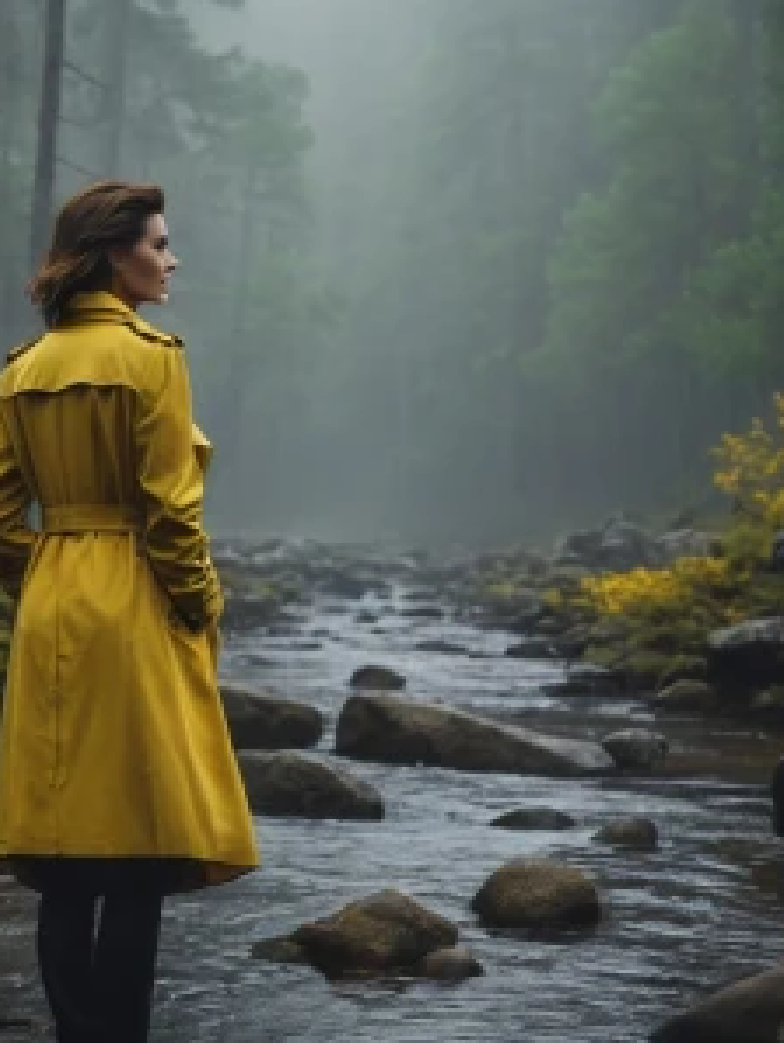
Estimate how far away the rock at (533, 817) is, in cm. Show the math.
Edges: (490, 821), (576, 821)
True span ≈ 39.9 cm
Span in pixels = 576 - 490 = 86 px
Focal length ≈ 1750 px
Distance from the camera = focal length * true span / span in pixels = 1750 * 39.9 / 86 = 811.9 cm
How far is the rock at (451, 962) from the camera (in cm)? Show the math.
Edges: (418, 972), (478, 957)
True span ≈ 19.0 cm
Span in pixels = sqrt((478 - 418)^2 + (972 - 957)^2) = 62 px
Distance from the camera = focal length * true span / span in pixels = 1750 * 19.0 / 62 = 536.3 cm
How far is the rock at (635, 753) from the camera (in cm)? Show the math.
Edges: (602, 746), (669, 746)
True span ≈ 38.2 cm
Span in pixels = 669 - 602 = 67 px
Distance from the camera = focal length * true span / span in pixels = 1750 * 38.2 / 67 = 997.8 cm
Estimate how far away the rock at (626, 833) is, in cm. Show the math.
Edges: (594, 834), (659, 841)
True span ≈ 28.3 cm
Span in pixels = sqrt((659 - 594)^2 + (841 - 834)^2) = 65 px
Distance from the camera = focal length * true span / span in pixels = 1750 * 28.3 / 65 = 761.9 cm
